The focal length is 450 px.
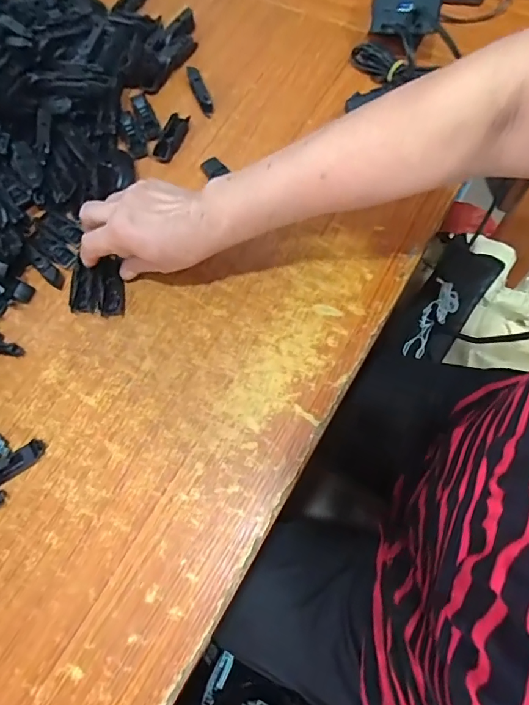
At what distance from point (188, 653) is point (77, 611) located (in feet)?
0.304

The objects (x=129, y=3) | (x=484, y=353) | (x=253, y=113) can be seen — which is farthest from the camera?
(x=484, y=353)

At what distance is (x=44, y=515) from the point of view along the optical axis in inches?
15.02

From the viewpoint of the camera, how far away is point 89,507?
0.381m

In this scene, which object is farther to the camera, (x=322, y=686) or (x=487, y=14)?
(x=487, y=14)

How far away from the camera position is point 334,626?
0.409 metres

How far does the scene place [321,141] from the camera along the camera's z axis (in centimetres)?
32.8

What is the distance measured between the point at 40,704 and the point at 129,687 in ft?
0.219

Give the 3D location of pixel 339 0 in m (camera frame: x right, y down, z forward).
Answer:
(0.096, -0.448, 0.579)

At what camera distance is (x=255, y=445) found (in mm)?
390

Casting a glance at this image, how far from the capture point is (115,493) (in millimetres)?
384

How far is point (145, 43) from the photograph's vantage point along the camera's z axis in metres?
0.546

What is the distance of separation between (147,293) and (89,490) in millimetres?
190

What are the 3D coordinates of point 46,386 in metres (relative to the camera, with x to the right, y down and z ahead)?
(-0.203, 0.032, 0.422)

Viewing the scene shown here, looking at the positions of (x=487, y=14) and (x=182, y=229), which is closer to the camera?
(x=182, y=229)

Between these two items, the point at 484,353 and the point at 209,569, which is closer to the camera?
the point at 209,569

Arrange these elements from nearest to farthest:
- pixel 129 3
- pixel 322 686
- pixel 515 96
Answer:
pixel 515 96 < pixel 322 686 < pixel 129 3

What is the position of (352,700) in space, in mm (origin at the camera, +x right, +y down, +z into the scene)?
(76, 301, 392)

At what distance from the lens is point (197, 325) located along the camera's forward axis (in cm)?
43.5

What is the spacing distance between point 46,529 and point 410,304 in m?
0.481

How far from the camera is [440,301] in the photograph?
0.589 metres

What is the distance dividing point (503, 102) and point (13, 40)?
1.693 feet

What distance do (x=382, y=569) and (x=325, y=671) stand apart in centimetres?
9.9
